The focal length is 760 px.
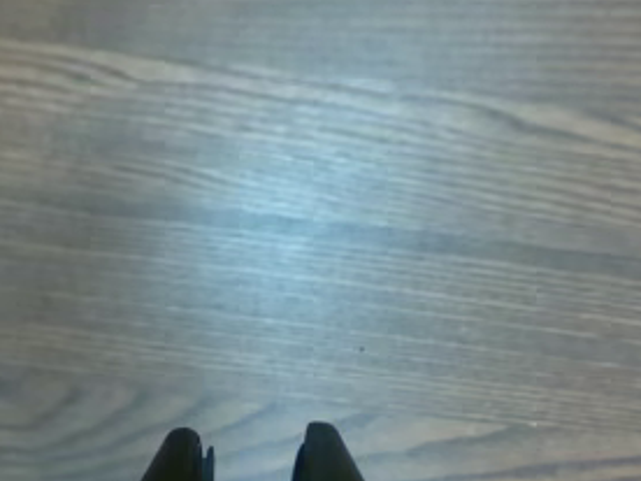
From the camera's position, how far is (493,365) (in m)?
0.391

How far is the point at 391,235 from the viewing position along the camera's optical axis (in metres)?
0.382

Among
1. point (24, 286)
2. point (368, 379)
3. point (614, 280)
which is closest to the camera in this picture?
point (24, 286)

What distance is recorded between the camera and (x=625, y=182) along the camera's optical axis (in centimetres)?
40.7

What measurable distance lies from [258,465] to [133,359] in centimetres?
7.9

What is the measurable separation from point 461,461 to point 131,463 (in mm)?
161

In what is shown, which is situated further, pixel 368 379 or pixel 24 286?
pixel 368 379

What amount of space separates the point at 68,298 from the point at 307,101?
151 mm

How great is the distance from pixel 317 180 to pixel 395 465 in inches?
5.72

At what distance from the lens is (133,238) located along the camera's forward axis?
0.356 m

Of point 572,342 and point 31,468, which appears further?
point 572,342

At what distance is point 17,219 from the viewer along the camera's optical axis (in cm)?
34.5

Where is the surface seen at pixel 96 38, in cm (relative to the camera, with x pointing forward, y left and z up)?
(35.4, 11.0, 9.8)

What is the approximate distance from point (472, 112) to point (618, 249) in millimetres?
104

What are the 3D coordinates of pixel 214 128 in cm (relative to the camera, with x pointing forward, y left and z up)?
(36.5, 5.3, 5.5)

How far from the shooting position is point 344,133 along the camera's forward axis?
1.239ft

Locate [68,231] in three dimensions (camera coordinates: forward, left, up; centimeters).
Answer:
(35.0, 12.1, 0.4)

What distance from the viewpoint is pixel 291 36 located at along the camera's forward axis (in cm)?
37.3

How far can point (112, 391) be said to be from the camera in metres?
0.354

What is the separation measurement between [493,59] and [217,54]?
14.2cm

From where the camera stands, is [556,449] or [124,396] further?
[556,449]

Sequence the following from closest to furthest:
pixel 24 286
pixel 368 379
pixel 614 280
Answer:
pixel 24 286 → pixel 368 379 → pixel 614 280

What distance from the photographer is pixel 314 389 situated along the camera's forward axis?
37.3 centimetres
